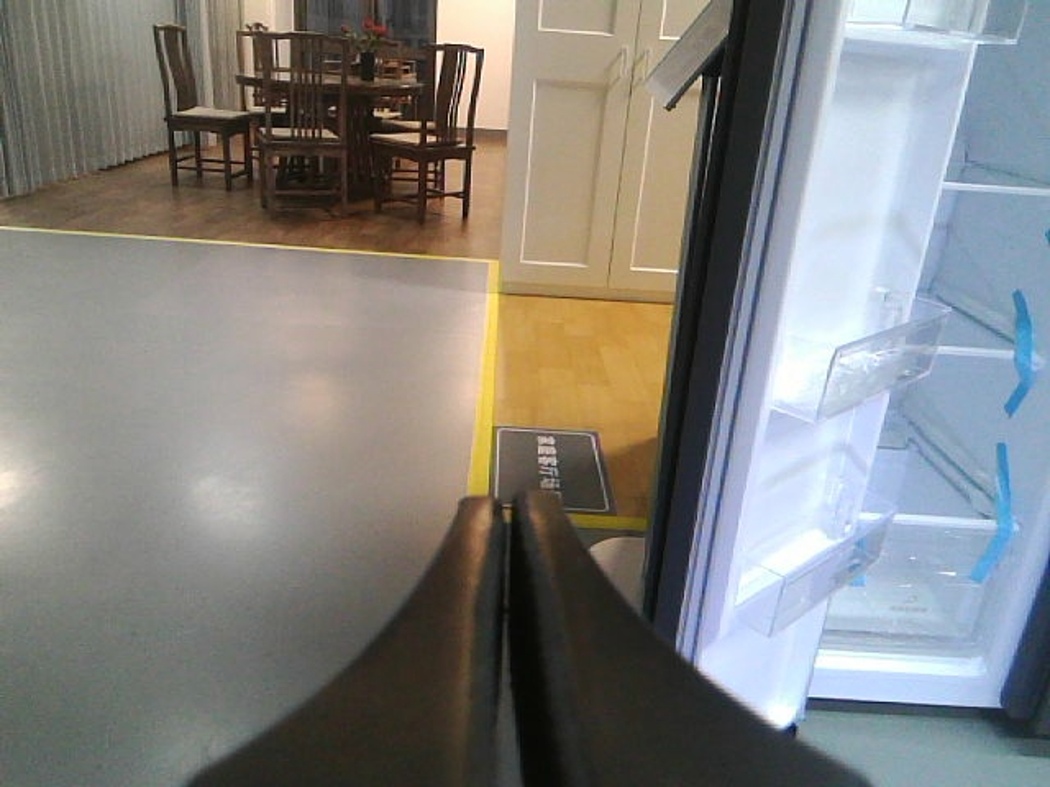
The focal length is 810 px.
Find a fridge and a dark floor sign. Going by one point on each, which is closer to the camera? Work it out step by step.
Fridge: at (850, 532), depth ≈ 109.7 cm
Dark floor sign: at (560, 459), depth ≈ 214.3 cm
Comparison: 109.7 < 214.3
Answer: fridge
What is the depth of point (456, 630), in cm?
8.0
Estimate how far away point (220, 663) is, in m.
1.390
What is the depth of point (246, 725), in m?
1.268
